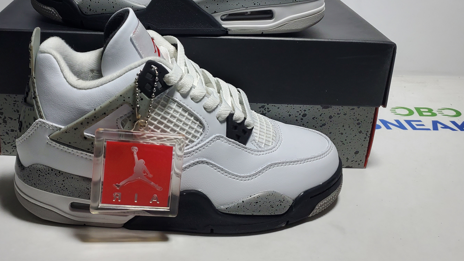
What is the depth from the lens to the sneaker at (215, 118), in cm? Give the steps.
Edges: (14, 169), (342, 169)
True size across the view ≈ 25.6 cm
Apparent size = 342 − 14 = 328 px
Focal length ≈ 520 px
Depth = focal length × true size / apparent size = 520 × 25.6 / 328 = 40.6 cm
